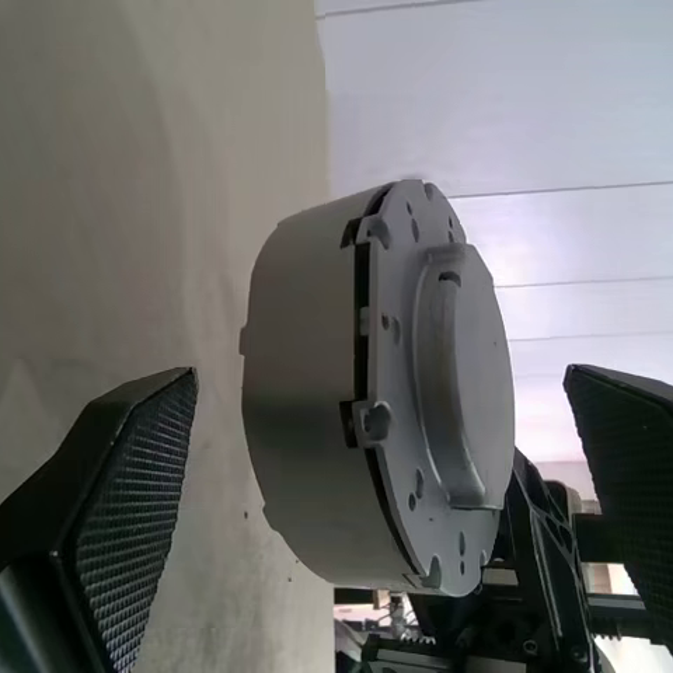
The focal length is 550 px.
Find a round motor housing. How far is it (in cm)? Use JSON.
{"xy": [376, 403], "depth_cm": 8.2}
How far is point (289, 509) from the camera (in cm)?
9.6
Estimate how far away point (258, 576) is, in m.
0.23
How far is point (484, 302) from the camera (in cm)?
12.2
